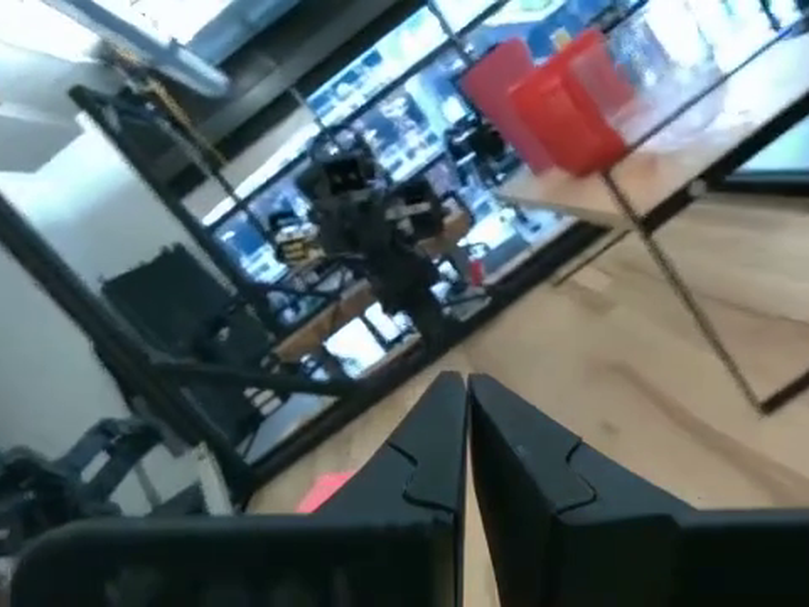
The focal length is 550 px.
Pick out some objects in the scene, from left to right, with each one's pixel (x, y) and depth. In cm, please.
1. pink object: [487, 83]; 55.8 cm
2. red plastic container: [570, 123]; 41.5 cm

